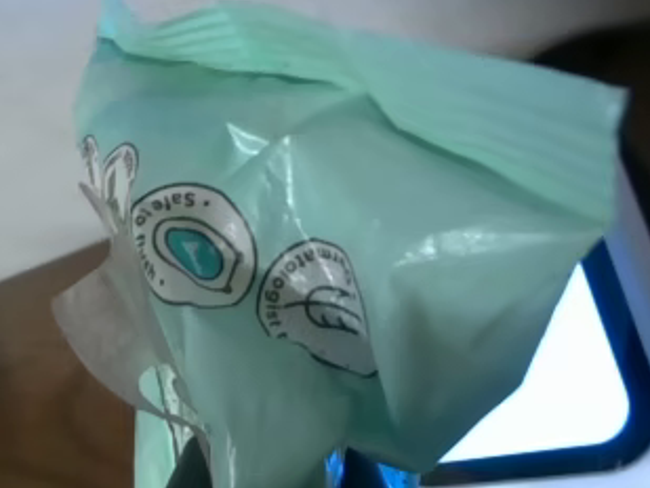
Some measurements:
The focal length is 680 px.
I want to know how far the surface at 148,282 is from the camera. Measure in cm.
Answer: It's 8.4 cm away.
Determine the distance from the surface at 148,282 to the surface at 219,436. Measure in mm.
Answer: approx 21 mm
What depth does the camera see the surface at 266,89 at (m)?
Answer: About 0.089 m.
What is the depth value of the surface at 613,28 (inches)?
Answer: I'd estimate 9.5 in.
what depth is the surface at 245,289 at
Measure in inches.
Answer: Close to 3.2 in.
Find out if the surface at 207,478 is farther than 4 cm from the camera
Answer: Yes
